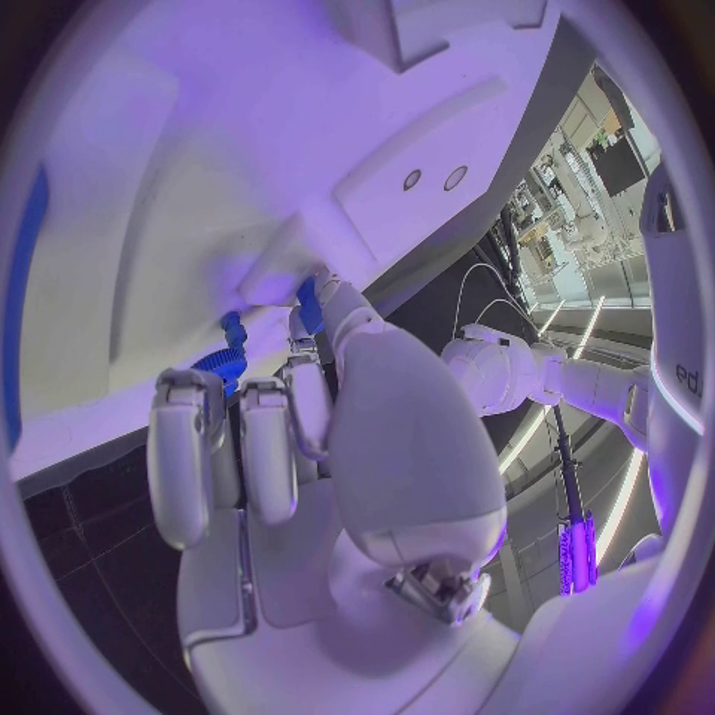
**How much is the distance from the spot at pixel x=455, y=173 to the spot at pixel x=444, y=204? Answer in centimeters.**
4.4 centimeters

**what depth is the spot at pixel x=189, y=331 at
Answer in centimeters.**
9.6 centimeters

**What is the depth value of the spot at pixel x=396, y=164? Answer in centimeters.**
7.9 centimeters

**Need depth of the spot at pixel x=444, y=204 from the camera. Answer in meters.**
0.149 meters

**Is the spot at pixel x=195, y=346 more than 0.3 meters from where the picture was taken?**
no

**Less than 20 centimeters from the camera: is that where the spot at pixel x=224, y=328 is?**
yes

